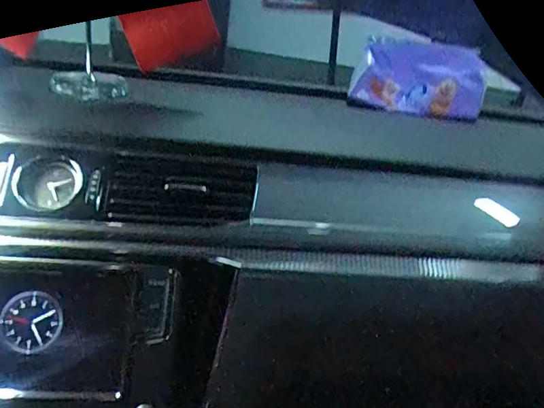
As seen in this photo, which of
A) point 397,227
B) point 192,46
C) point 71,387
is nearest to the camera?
point 71,387

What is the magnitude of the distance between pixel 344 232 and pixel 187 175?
13.7 centimetres

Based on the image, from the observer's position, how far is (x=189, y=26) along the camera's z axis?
472 mm

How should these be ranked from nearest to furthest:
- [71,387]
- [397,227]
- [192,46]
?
[71,387] → [397,227] → [192,46]

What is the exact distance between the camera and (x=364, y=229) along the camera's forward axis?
398 millimetres

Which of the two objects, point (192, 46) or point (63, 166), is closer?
point (63, 166)

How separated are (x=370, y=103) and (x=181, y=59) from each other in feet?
0.737

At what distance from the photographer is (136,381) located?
350mm

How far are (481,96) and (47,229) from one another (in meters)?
0.484

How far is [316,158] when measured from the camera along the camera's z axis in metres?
0.403

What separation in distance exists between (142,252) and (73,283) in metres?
0.055

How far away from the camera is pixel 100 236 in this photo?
0.364 m

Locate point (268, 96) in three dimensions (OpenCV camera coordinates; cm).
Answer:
(-0.4, -12.6, 55.7)

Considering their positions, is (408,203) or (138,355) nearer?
(138,355)

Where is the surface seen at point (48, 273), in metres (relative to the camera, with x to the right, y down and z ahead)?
(-0.168, 0.052, 0.356)

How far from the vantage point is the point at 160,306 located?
0.358 meters

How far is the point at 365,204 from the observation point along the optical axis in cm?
40.1

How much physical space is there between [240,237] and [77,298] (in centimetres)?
13.0

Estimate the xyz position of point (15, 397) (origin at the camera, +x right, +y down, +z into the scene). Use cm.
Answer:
(-18.5, 14.0, 34.1)

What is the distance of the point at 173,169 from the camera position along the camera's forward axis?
374 millimetres

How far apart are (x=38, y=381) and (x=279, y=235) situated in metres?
0.208

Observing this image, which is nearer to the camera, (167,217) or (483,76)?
(167,217)

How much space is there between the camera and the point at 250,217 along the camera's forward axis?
381 millimetres
